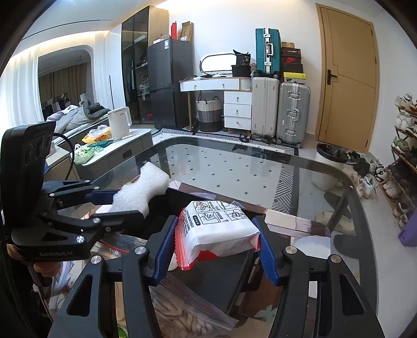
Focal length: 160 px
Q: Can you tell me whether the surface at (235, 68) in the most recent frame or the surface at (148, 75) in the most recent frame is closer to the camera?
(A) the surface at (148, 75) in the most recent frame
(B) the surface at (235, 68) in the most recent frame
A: B
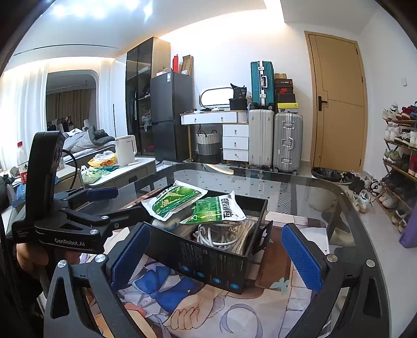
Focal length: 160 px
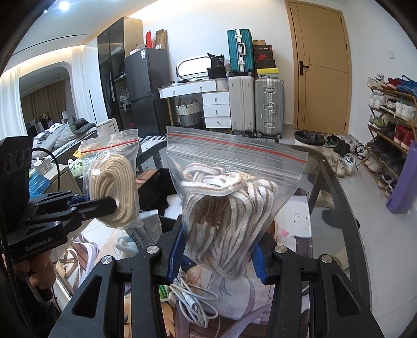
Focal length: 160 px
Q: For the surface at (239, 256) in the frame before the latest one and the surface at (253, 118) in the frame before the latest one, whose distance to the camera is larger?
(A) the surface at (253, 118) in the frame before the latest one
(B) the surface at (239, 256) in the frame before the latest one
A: A
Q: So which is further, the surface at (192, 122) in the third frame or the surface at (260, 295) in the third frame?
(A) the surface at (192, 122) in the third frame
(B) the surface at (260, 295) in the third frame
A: A
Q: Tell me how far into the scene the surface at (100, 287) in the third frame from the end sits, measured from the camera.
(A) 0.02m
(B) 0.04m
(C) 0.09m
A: B
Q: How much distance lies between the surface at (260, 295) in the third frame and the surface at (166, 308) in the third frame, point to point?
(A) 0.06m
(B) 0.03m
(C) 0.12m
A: C
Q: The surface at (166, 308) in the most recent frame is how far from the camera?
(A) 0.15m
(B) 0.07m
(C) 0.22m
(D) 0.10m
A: A
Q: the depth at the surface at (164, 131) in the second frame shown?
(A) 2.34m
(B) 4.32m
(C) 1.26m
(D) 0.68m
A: A
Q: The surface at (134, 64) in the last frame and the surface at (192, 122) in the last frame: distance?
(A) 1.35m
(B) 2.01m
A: A
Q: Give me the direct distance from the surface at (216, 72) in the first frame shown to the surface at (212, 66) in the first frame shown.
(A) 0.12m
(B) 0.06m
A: A
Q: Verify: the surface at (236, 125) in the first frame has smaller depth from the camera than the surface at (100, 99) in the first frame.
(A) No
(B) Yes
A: B
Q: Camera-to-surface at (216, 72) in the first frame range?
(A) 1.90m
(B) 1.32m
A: A
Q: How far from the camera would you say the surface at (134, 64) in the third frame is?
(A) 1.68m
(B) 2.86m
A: A
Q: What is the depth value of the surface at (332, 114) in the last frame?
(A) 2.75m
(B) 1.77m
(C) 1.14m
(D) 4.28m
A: B
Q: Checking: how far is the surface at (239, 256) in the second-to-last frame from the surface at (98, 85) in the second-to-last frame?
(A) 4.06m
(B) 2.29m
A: A
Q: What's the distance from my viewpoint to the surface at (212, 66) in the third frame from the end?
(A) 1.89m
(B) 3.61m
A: A
